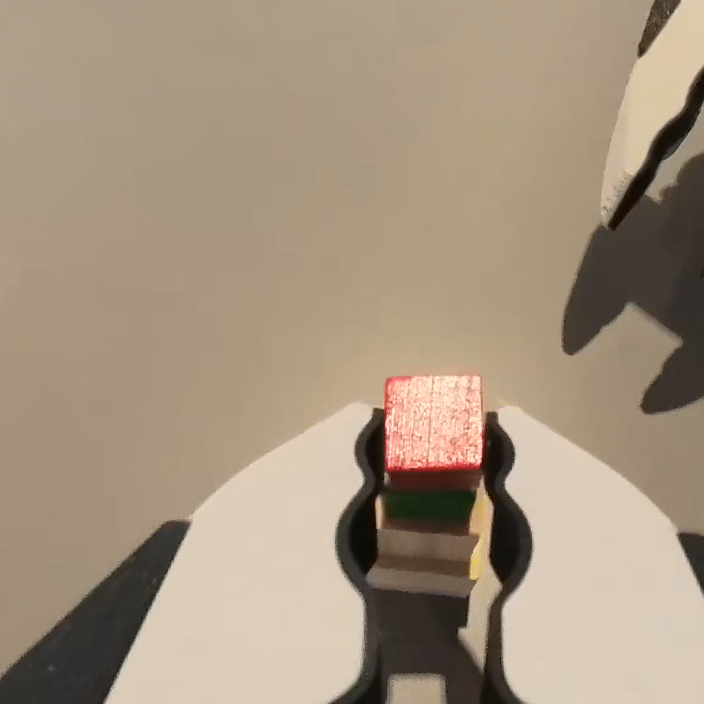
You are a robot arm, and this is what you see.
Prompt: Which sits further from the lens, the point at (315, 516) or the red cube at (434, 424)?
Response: the red cube at (434, 424)

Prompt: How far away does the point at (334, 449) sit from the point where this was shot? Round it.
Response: Depth: 11 cm.

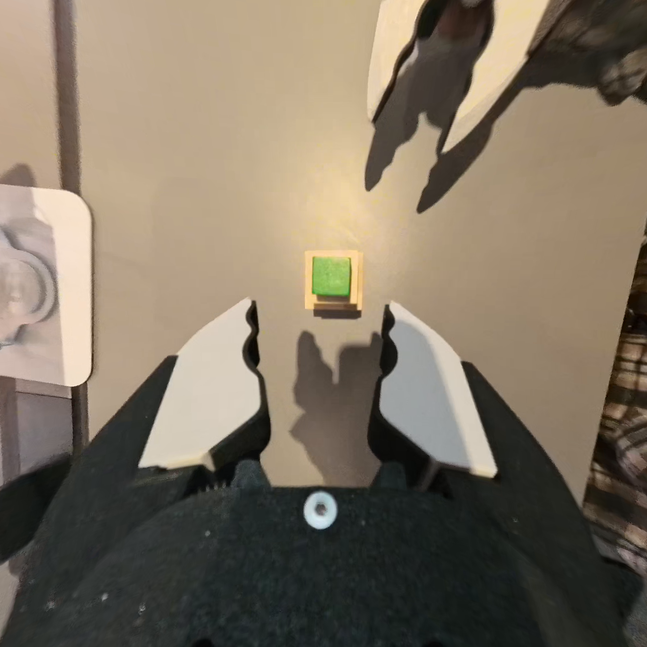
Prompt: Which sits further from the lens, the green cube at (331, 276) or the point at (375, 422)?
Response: the green cube at (331, 276)

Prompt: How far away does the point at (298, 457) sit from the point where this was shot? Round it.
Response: Depth: 32 cm.

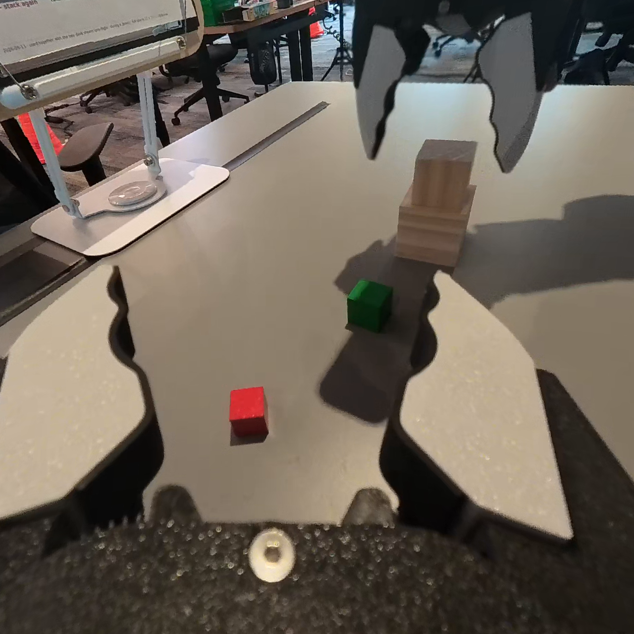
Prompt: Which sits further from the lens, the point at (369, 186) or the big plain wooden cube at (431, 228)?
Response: the point at (369, 186)

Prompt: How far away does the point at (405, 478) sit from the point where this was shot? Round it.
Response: Depth: 8 cm.

